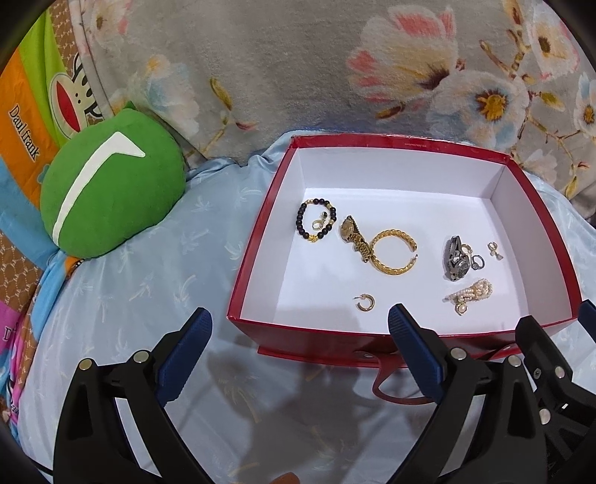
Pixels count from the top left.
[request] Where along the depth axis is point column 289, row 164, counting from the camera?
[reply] Approximately 27 centimetres.
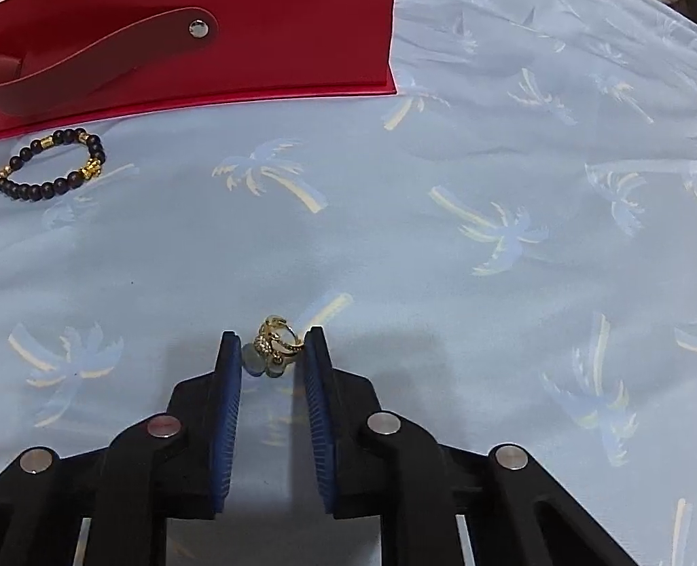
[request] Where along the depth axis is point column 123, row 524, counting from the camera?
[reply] Approximately 5 centimetres.
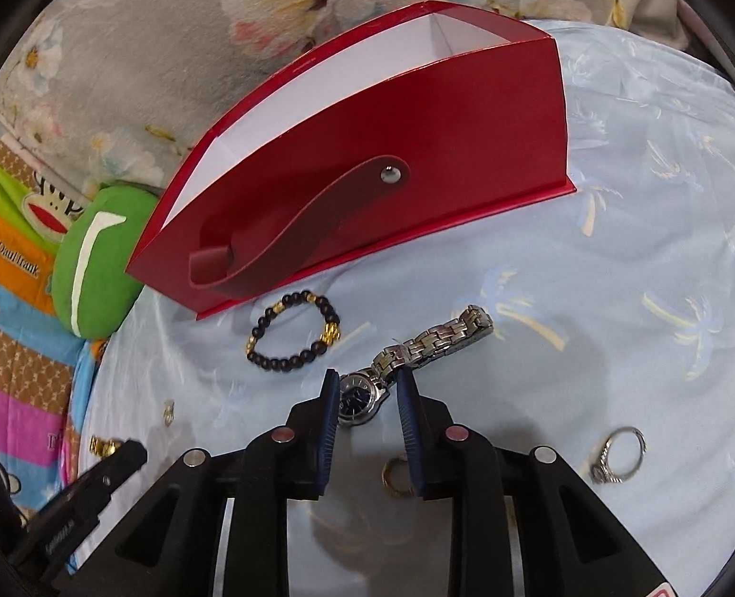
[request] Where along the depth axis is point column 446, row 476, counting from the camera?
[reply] Approximately 6 centimetres.
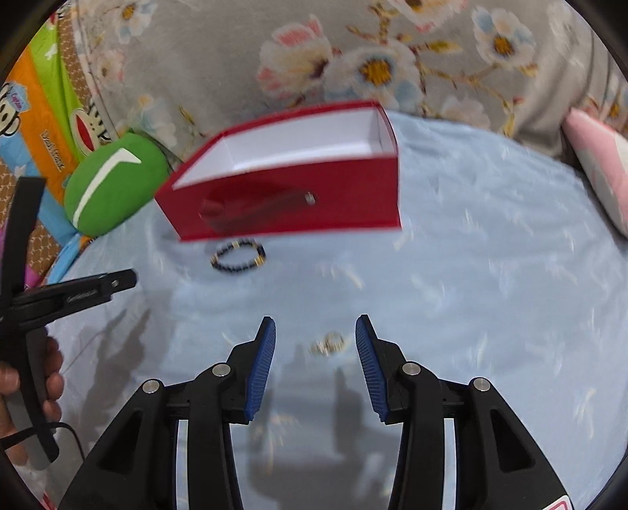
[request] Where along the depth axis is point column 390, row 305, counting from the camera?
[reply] Approximately 20 centimetres.
